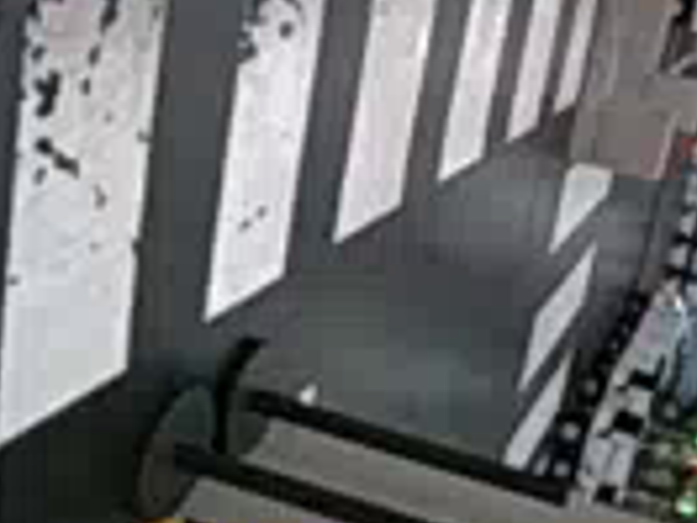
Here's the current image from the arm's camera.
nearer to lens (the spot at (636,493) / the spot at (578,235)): The spot at (578,235)
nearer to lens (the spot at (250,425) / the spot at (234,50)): The spot at (234,50)
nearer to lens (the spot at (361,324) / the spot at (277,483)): The spot at (277,483)
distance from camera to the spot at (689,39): 9.03 m
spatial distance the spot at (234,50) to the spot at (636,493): 8.95 m
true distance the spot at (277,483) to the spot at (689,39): 7.42 m
